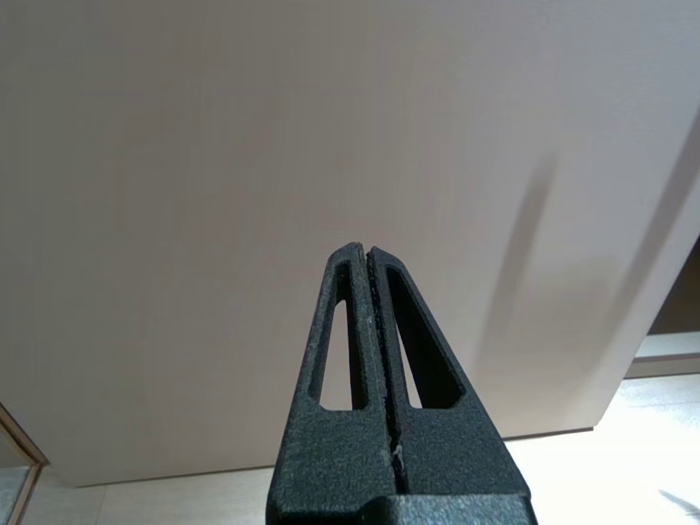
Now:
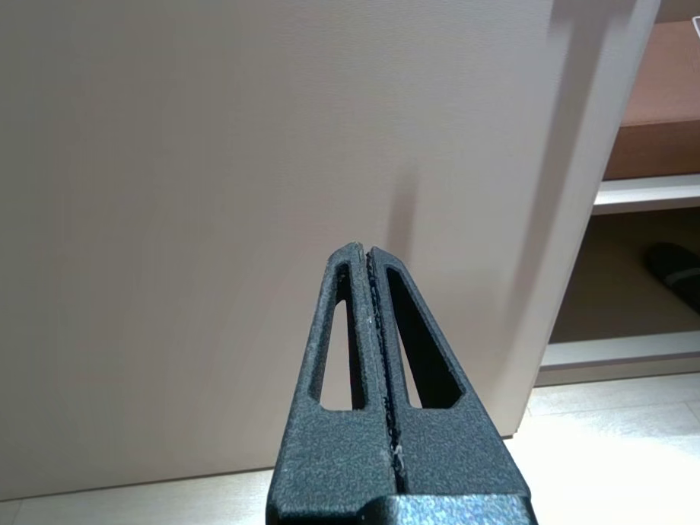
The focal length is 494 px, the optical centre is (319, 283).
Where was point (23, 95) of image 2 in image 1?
[188, 76]
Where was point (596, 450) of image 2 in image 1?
[680, 444]
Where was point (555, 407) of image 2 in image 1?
[633, 400]
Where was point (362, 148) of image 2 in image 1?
[508, 135]
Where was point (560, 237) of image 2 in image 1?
[681, 228]
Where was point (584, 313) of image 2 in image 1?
hidden
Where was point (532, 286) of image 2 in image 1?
[644, 277]
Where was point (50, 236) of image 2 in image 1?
[186, 220]
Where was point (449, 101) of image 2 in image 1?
[601, 88]
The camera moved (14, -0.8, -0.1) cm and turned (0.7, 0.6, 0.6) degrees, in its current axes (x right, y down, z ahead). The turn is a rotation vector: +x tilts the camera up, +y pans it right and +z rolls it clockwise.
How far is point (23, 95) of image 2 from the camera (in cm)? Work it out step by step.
In image 1: (188, 76)
Lens distortion: small
Corrected for the turn = (188, 76) rotated by (-0.7, -0.6, -0.6) degrees = (181, 84)
Shift in x = 181 - 23 = 158 px
Pixels from centre = 181 - 319 = -138 px
Depth = (focal length × move right - pixels from centre × move ahead) / shift = (494 × 14 - (-138) × (-0.1)) / 158 = (6916 - 13.8) / 158 = 6902.2 / 158 = 43.7 cm
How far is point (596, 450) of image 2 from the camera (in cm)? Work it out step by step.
In image 1: (680, 444)
Lens distortion: small
Corrected for the turn = (680, 444) rotated by (-0.7, -0.6, -0.6) degrees = (675, 446)
Shift in x = 675 - 596 = 79 px
Pixels from centre = 675 - 319 = 356 px
Depth = (focal length × move right - pixels from centre × move ahead) / shift = (494 × 14 - 356 × (-0.1)) / 79 = (6916 - (-35.6)) / 79 = 6951.6 / 79 = 88.0 cm
